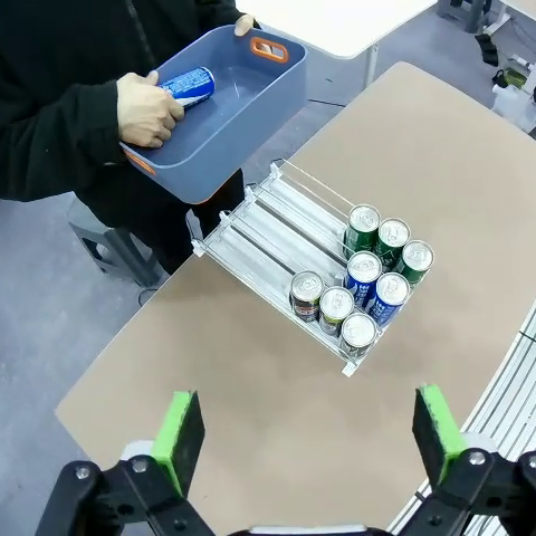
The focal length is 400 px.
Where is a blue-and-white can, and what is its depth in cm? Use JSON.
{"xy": [390, 296], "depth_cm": 58.3}
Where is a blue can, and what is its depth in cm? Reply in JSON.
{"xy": [193, 86], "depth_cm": 55.1}
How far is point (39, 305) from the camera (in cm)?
161.7
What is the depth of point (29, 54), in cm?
41.1
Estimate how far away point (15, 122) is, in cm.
44.8
